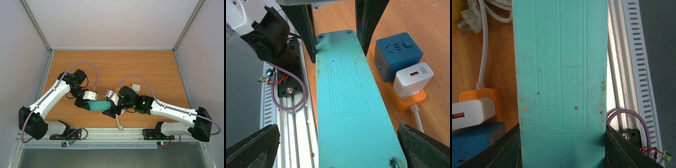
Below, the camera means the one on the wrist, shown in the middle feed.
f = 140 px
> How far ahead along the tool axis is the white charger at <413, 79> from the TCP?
Approx. 12.0 cm.
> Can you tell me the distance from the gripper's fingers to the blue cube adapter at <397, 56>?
Approx. 17.6 cm.
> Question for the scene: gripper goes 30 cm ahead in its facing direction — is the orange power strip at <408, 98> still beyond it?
Nope.
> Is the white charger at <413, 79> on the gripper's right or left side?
Right.
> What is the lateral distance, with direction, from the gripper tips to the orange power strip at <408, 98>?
Right: 12.6 cm.
